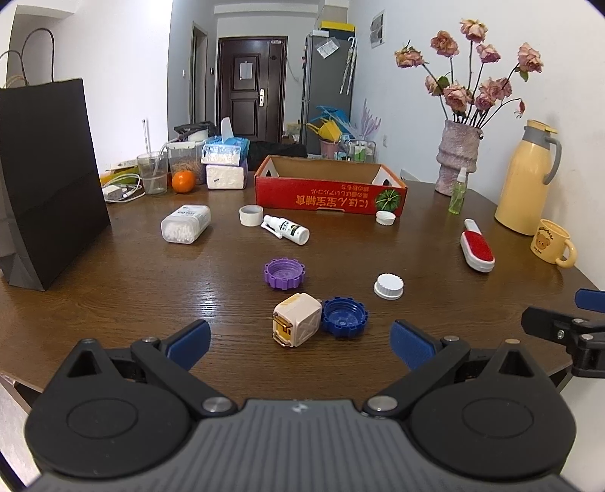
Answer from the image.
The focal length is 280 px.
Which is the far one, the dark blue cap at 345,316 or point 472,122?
point 472,122
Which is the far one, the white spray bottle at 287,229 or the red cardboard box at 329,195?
red cardboard box
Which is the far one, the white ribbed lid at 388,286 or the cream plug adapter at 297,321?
white ribbed lid
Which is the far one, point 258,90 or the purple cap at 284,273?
point 258,90
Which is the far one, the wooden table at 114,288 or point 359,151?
point 359,151
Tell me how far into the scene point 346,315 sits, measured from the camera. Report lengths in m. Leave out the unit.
0.323
